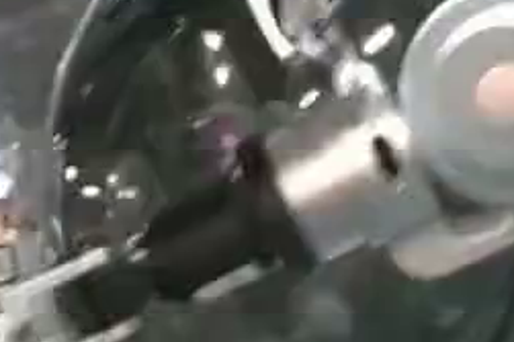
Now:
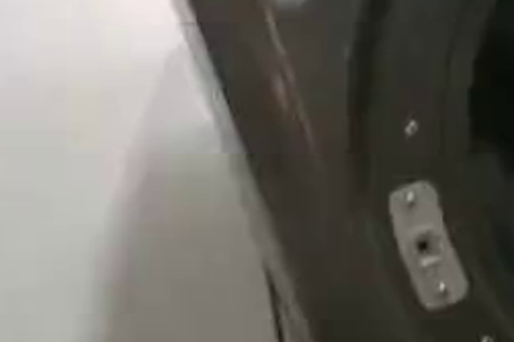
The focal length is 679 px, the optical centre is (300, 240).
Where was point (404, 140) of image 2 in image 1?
out of view
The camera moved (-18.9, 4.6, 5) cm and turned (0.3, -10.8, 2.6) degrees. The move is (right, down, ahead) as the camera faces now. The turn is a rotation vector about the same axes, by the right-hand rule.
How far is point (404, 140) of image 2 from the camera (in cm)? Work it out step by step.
Same point in image 1: out of view, so can't triangulate
Depth by eye ≈ 41.8 cm
